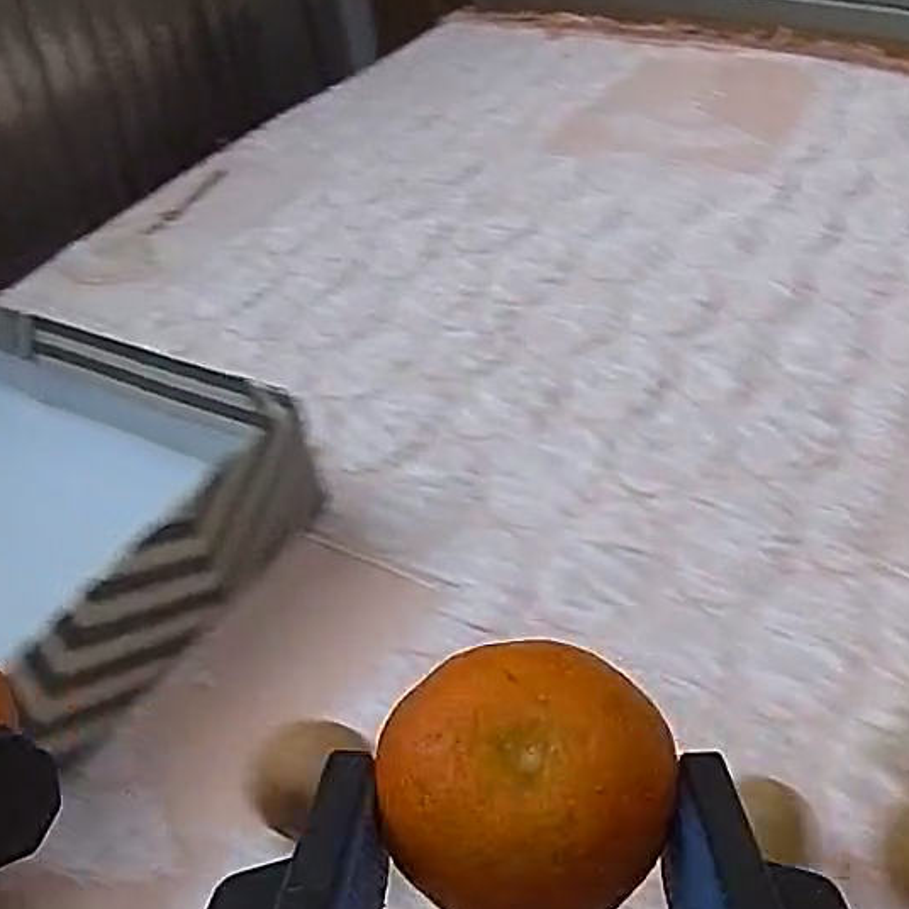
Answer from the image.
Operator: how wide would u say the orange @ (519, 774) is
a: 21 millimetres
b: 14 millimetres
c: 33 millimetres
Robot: c
